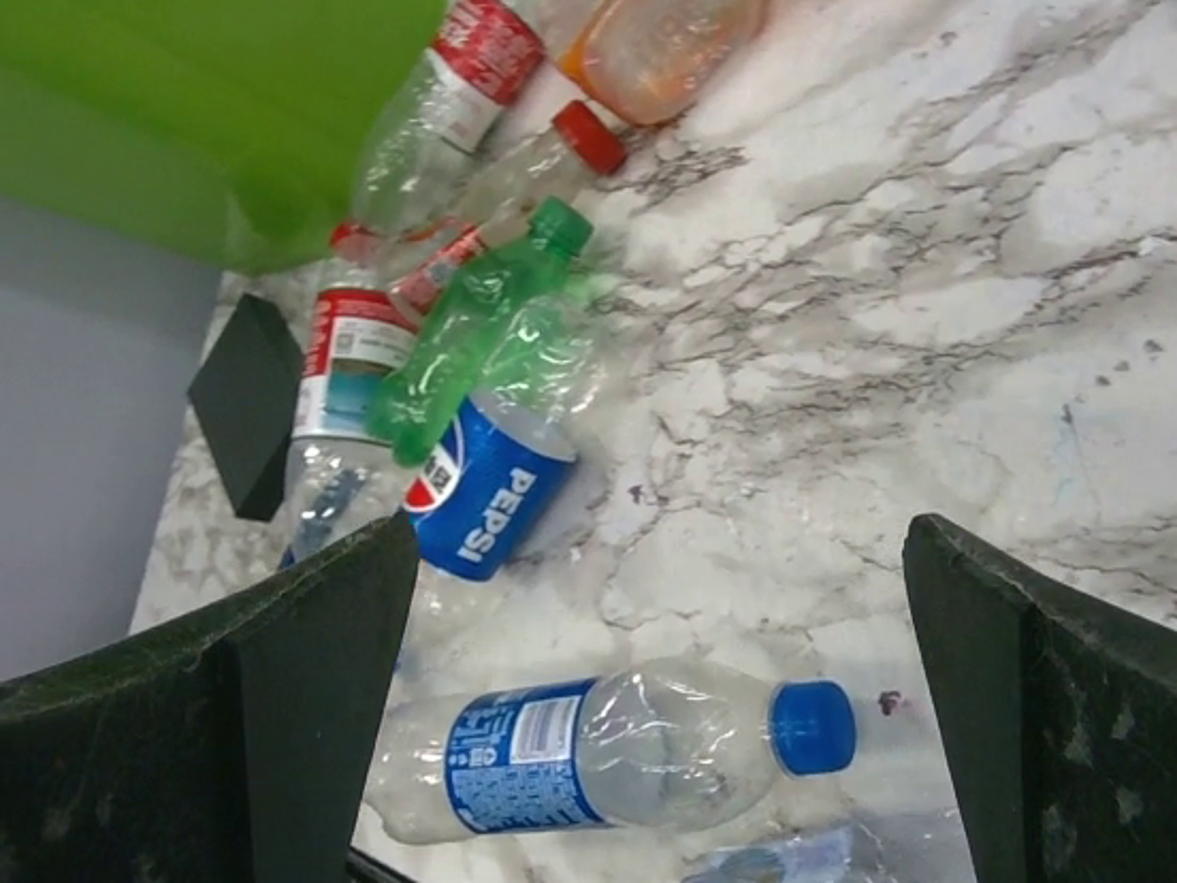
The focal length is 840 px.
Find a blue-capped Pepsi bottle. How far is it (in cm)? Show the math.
Position in the image: (674, 743)
Opposite edges: (606, 678), (613, 825)
Apparent size = √((613 - 606)² + (825 - 678)²) = 147 px
Real size ≈ 5.3 cm
Distance = focal length × real size / apparent size = 840 × 5.3 / 147 = 30.3 cm
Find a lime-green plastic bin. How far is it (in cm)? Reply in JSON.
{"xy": [201, 65], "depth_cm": 46.1}
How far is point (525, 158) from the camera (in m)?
0.446
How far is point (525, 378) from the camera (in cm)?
38.5
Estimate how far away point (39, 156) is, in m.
0.490
